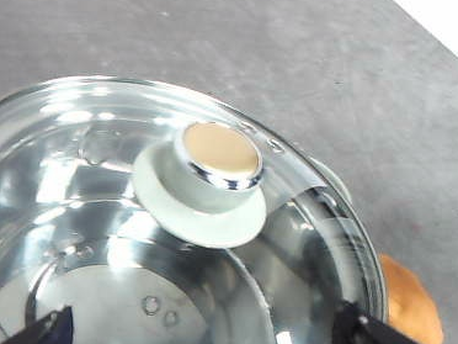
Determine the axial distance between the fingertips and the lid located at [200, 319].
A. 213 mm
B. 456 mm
A. 213 mm
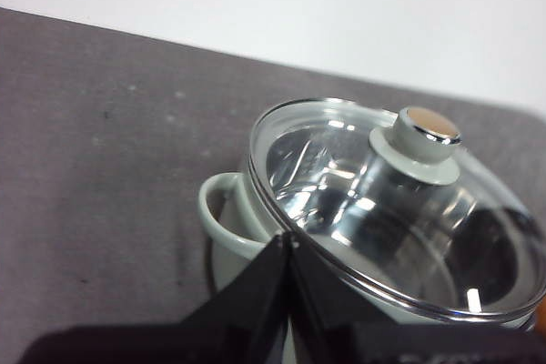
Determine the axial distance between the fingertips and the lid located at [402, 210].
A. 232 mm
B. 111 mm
A. 232 mm
